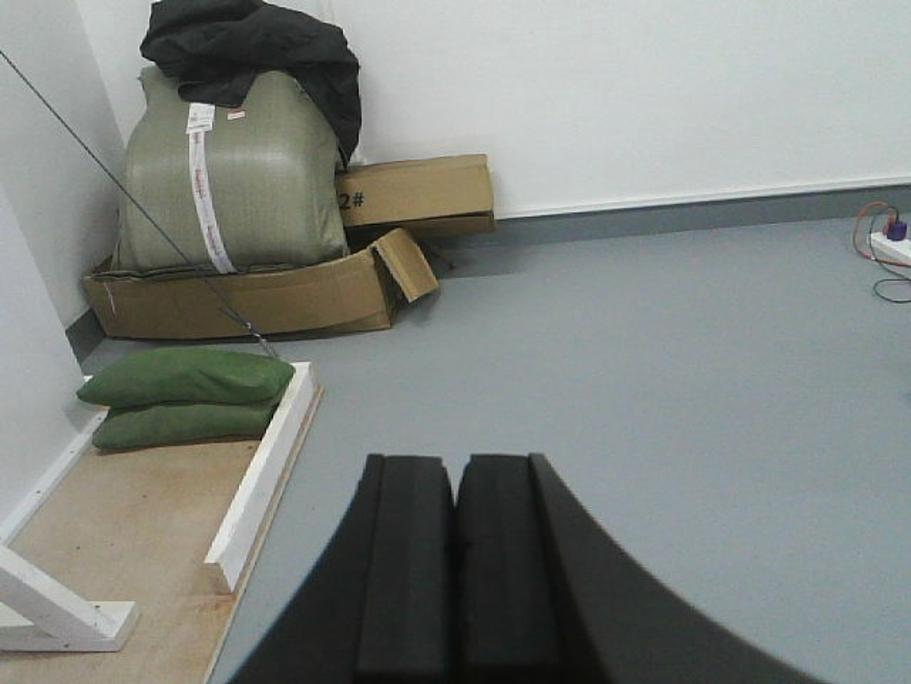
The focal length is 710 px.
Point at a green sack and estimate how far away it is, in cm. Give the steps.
Location: (168, 374)
Edge pixels: (91, 378), (293, 373)
Span in pixels = sqrt((293 - 91)^2 + (378 - 373)^2) = 202 px
Physical span ≈ 45.6 cm
Distance from the camera = focal length * physical span / span in pixels = 710 * 45.6 / 202 = 160.3 cm
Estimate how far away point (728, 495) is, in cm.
134.4
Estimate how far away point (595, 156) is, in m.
2.34
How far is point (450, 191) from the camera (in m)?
2.15
